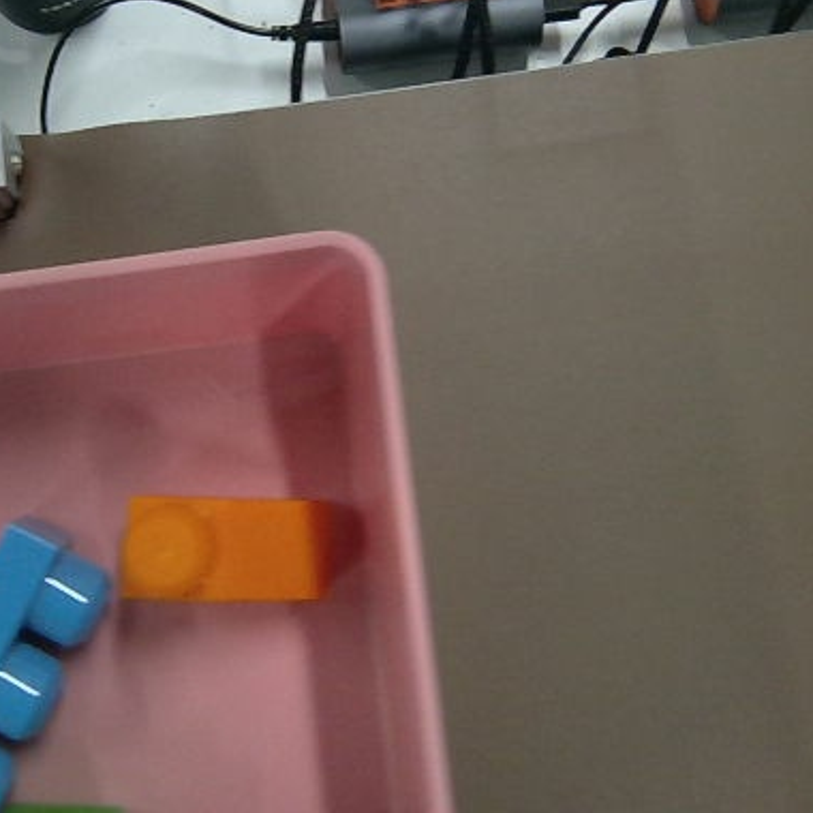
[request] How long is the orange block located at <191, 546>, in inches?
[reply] 2.5 inches
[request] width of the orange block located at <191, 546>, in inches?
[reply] 1.2 inches
